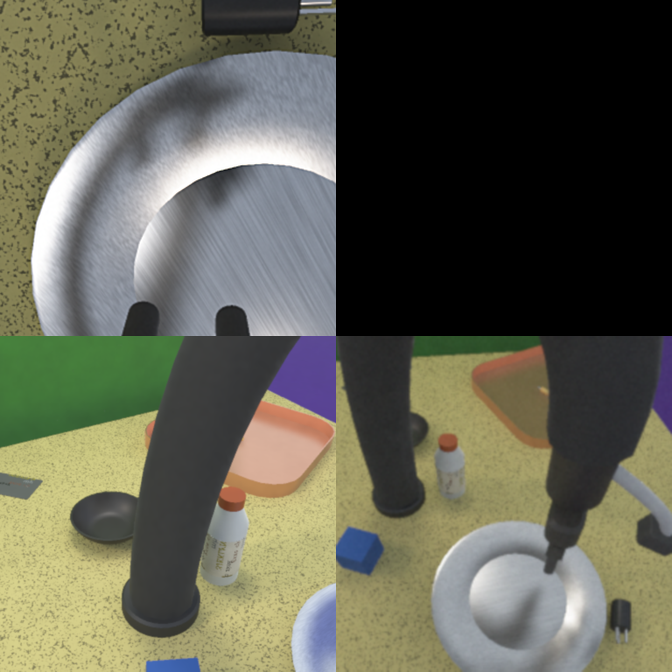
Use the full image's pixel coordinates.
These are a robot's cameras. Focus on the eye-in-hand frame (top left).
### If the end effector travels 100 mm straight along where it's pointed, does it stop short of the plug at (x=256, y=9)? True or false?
false

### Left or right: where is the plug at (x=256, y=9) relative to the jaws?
right

